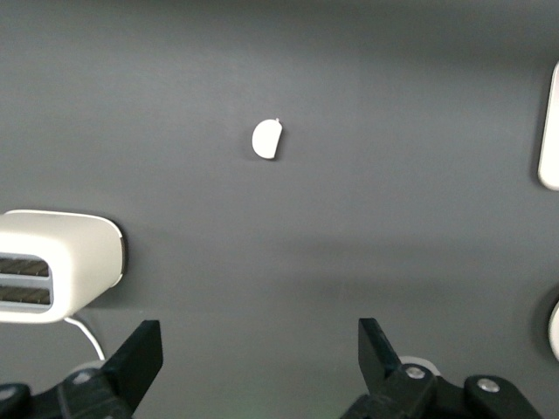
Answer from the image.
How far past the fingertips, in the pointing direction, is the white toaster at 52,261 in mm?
The approach depth from the fingertips to the white toaster at 52,261 is about 284 millimeters.

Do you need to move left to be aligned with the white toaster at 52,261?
yes

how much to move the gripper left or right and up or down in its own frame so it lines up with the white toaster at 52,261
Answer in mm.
Aligning the claw with the white toaster at 52,261 in the gripper frame takes 298 millimeters left and 28 millimeters down.

